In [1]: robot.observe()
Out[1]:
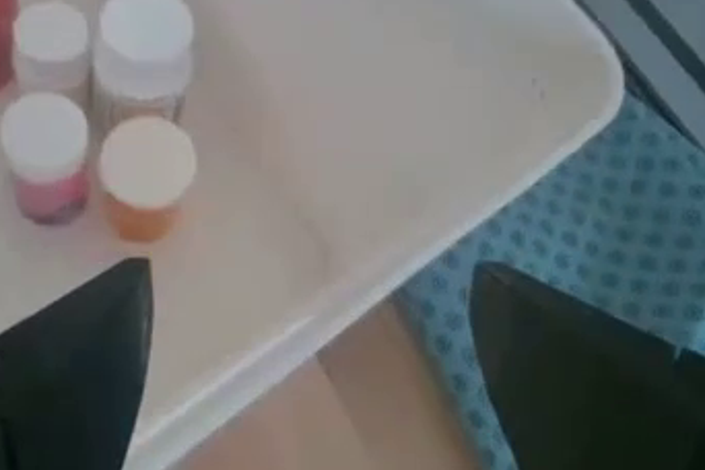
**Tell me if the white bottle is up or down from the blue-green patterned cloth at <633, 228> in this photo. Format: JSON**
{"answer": "up"}

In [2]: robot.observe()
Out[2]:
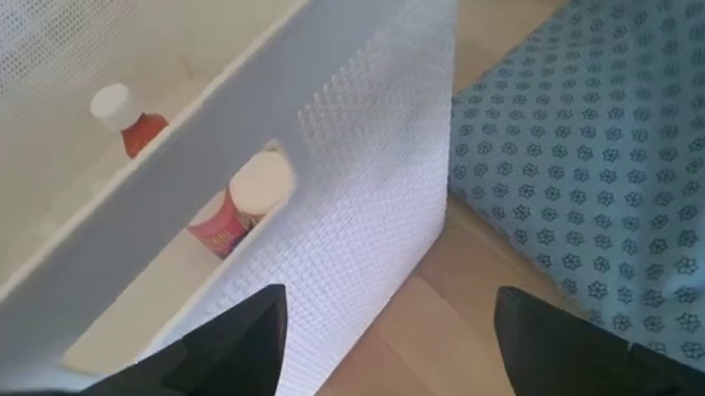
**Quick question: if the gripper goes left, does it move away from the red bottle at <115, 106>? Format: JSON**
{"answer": false}

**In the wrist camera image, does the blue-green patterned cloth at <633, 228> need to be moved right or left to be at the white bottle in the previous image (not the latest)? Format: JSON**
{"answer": "left"}

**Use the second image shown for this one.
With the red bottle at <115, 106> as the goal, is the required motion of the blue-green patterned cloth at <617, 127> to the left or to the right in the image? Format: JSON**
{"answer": "left"}

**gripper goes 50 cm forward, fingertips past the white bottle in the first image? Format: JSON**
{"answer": true}

